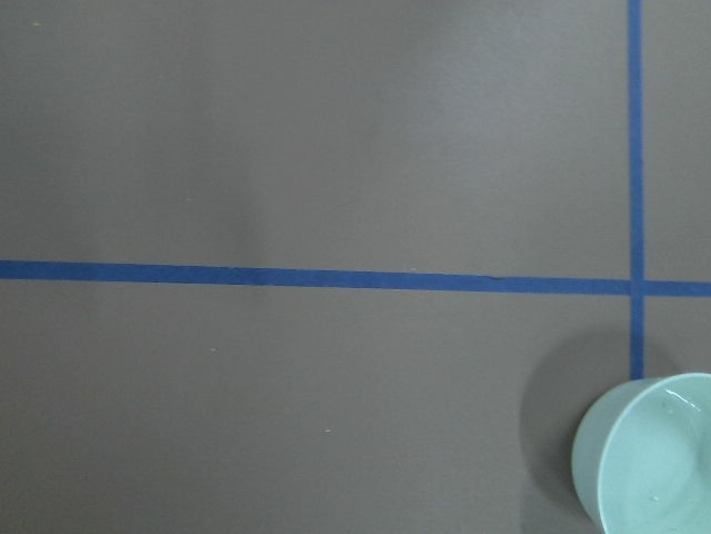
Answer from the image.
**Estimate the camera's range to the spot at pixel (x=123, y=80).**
27.8 centimetres

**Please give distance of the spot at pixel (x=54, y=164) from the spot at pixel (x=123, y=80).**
5.7 centimetres

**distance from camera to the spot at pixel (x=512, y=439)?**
30.1 centimetres

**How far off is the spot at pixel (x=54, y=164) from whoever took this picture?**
26.9 centimetres

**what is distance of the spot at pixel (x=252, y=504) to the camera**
27.5 centimetres

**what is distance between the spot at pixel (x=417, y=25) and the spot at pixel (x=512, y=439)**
25.2 centimetres

